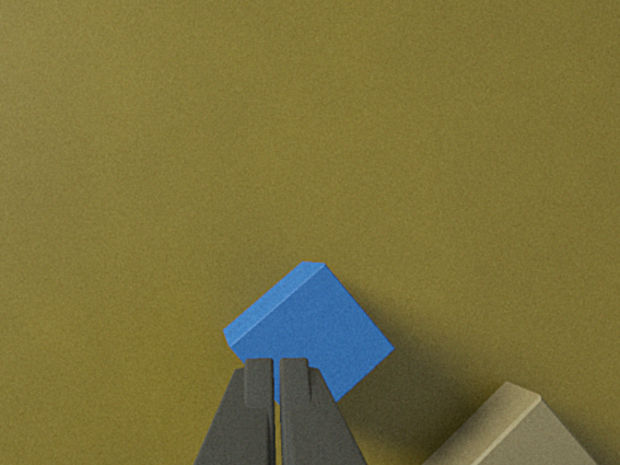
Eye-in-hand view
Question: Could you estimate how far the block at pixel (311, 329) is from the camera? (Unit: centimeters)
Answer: 14.9 cm

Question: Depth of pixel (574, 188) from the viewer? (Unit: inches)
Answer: 7.9 in

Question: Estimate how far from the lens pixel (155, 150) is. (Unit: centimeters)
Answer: 17.5 cm

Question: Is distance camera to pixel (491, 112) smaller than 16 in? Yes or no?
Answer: Yes

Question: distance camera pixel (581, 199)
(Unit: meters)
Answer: 0.200 m

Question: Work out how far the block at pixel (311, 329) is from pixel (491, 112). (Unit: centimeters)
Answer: 9.6 cm

